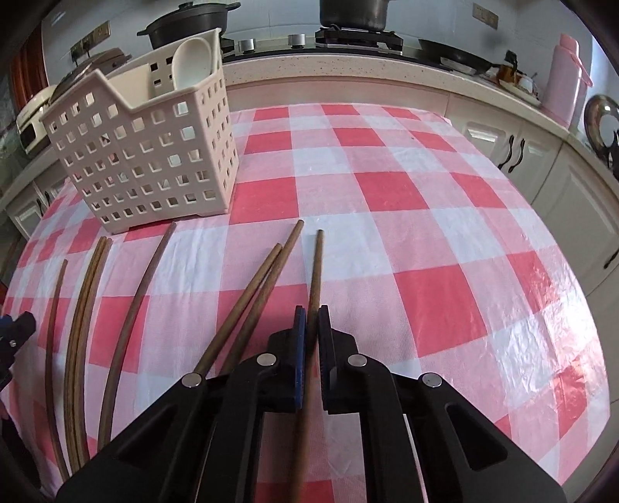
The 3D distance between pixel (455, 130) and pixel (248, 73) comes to thirty-six centimetres.
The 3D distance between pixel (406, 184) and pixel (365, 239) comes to nine centimetres.
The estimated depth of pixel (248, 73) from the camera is thirty centimetres.
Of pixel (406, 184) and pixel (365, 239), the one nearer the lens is pixel (365, 239).
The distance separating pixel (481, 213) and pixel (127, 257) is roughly thirty-three centimetres.
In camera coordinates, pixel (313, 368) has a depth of twelve centimetres.
